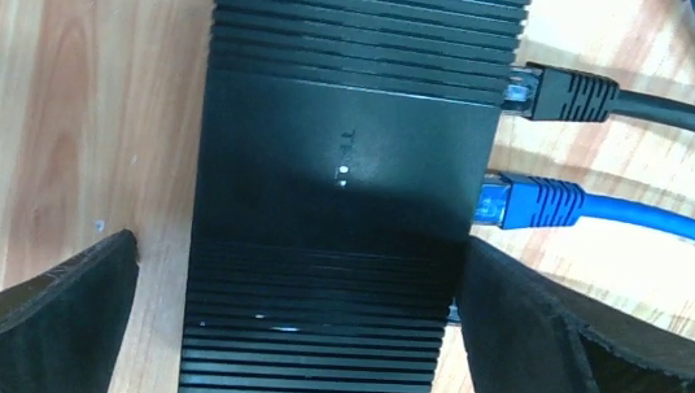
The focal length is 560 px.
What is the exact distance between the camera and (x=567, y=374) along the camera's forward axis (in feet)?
0.301

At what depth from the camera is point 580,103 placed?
14.5 cm

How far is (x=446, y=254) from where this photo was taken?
137mm

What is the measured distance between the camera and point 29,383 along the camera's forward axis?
3.36 inches

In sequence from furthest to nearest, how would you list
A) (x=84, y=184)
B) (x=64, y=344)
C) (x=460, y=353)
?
(x=460, y=353)
(x=84, y=184)
(x=64, y=344)

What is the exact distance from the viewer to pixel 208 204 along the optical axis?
123 millimetres

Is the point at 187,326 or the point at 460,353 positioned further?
the point at 460,353

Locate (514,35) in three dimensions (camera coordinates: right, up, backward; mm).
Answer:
(35, 35, -123)

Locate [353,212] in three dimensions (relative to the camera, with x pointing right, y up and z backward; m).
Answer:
(0.001, -0.003, -0.129)

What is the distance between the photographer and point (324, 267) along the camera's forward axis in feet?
0.433

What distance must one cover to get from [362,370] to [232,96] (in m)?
0.075

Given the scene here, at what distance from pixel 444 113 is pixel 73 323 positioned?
8.7 centimetres

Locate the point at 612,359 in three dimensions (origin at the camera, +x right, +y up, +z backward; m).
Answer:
(0.036, -0.022, -0.080)

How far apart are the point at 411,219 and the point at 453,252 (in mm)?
14

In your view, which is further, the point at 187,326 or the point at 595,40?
the point at 595,40

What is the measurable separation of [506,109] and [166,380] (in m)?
0.123

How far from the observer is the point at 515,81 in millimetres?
138

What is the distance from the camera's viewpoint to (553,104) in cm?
14.3

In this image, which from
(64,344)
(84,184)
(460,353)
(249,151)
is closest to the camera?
(64,344)

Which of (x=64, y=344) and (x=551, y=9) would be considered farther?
(x=551, y=9)

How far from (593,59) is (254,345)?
116mm

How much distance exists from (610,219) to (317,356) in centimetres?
9.1

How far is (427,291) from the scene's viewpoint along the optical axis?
0.139 m
